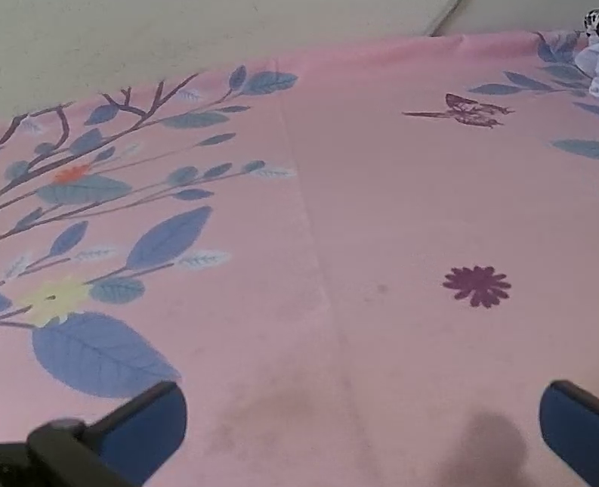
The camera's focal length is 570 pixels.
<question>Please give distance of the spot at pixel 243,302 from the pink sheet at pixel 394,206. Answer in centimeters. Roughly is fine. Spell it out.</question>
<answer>ten centimetres</answer>
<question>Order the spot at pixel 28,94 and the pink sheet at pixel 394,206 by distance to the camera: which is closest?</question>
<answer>the pink sheet at pixel 394,206</answer>
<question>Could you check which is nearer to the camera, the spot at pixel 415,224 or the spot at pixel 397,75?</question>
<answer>the spot at pixel 415,224</answer>
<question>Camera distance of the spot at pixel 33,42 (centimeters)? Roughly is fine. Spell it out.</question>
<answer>forty centimetres</answer>
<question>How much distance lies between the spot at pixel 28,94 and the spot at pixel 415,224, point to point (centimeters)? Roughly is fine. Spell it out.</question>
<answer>thirty-five centimetres</answer>
